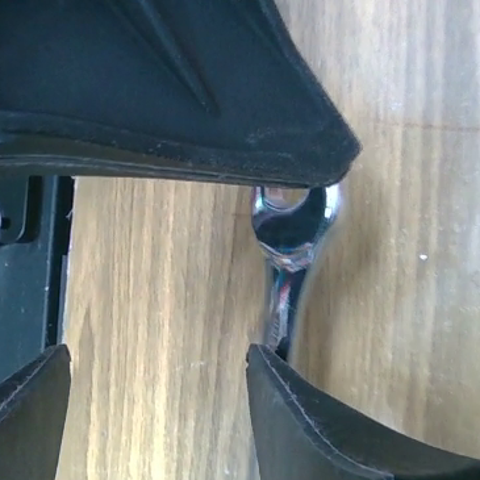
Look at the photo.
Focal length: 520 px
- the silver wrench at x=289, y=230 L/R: right
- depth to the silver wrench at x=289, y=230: 13.2 centimeters
